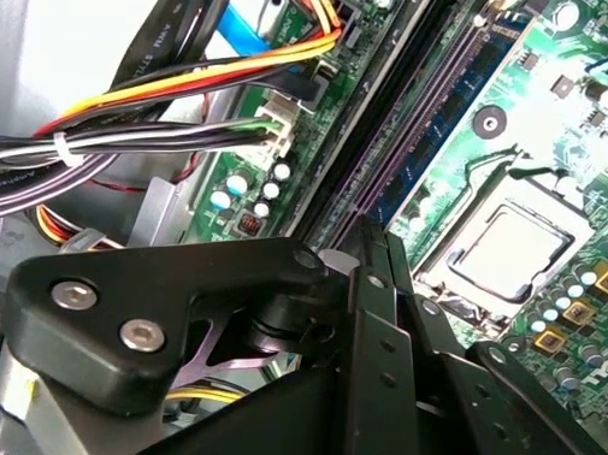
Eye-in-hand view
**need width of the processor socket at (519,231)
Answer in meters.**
Somewhere near 0.056 m.

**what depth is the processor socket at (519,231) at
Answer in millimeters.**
Its depth is about 188 mm.

